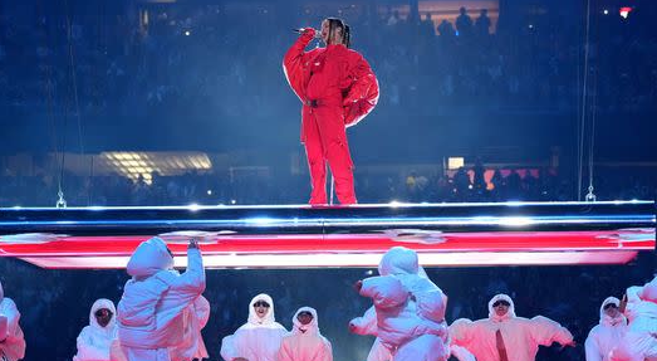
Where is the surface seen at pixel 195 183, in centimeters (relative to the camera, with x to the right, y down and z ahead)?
(-183, 3, 3017)

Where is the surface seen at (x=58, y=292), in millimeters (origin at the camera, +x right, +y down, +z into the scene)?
(-3172, 1313, 25728)

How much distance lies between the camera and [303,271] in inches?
1027

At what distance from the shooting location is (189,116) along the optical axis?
3019cm

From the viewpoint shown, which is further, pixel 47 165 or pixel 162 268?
pixel 47 165

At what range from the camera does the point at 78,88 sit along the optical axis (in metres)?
30.5

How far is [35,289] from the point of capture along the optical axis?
25.9m

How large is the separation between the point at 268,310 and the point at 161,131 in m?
10.5

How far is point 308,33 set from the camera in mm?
16231

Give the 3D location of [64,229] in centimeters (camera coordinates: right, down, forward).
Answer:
(-182, 34, 1515)

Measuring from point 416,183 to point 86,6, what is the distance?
24.8ft

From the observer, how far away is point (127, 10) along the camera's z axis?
3506 cm

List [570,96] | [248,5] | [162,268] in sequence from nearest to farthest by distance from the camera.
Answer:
[162,268]
[570,96]
[248,5]

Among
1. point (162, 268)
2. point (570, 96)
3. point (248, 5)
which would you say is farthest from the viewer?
point (248, 5)

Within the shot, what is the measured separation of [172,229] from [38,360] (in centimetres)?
963

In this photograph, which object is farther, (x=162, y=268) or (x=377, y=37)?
(x=377, y=37)

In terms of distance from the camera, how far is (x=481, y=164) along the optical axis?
2945cm

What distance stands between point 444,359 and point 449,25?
1695cm

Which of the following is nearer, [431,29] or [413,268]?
[413,268]

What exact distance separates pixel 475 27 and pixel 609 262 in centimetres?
1343

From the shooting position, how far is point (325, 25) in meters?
16.6

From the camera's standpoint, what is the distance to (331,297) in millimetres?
25677

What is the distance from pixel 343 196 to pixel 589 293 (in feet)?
30.8
